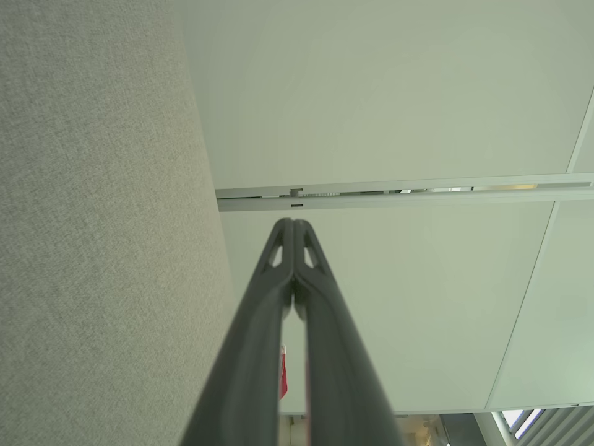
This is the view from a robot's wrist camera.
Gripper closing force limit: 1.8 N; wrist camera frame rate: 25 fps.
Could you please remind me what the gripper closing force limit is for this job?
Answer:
1.8 N
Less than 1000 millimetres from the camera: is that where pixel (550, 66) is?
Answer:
Yes.
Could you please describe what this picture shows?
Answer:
A dark gripper points into an indoor space with a grey, speckled surface on the left and large, pale panels separated by a narrow gap on the right.
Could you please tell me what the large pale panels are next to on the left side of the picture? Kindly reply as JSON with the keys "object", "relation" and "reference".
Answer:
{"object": "large pale panels", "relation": "next to", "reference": "grey textured surface"}
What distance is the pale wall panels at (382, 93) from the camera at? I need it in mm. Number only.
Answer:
720
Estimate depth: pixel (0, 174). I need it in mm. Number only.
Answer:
135
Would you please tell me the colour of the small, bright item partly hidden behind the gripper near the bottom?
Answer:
Red
